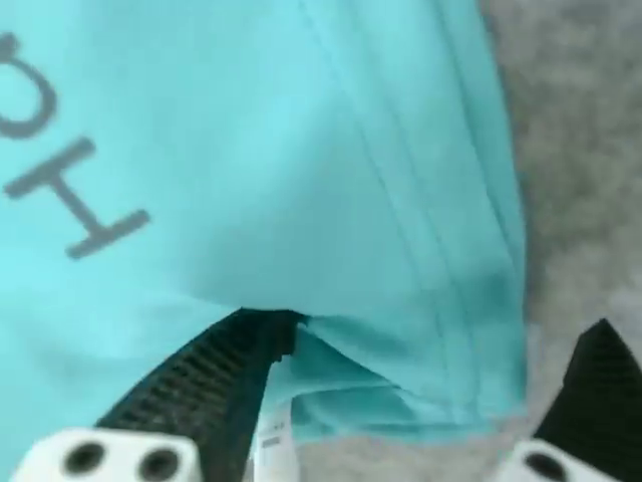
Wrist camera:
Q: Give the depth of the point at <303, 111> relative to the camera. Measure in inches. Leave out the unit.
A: 3.6
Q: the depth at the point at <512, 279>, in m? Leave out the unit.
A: 0.111
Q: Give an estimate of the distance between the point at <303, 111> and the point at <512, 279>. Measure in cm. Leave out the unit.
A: 6.4
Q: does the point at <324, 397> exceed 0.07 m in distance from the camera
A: Yes
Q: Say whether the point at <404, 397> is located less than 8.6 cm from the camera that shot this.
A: No
